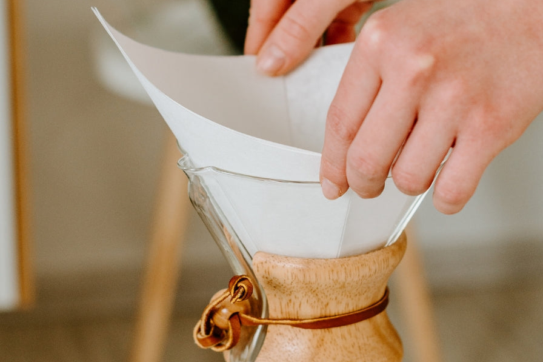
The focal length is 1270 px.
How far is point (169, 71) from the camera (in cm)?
66.4
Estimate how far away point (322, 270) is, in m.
0.601
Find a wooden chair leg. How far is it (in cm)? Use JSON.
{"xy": [156, 290], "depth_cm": 138.0}
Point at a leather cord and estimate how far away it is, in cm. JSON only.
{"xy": [239, 315], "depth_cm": 62.1}
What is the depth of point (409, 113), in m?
0.598
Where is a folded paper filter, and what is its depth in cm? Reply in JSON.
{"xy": [266, 148], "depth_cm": 57.6}
